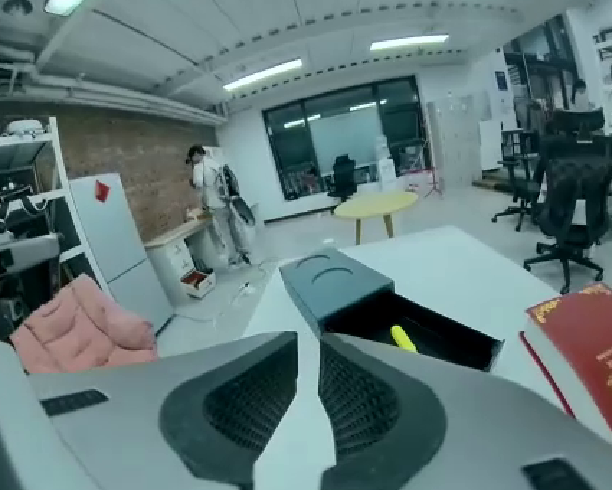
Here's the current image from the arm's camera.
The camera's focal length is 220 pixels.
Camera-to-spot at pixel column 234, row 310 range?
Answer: Approximately 2.08 m.
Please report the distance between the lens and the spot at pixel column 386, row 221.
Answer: Looks like 1.41 m.
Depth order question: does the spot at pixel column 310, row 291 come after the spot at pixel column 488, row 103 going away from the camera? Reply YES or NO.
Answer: NO
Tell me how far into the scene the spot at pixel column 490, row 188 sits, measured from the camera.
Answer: The spot at pixel column 490, row 188 sits about 3.35 m away.
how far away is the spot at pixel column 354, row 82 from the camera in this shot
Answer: I'd estimate 3.95 m.
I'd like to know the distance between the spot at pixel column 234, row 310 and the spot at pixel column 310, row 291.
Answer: roughly 1.90 m
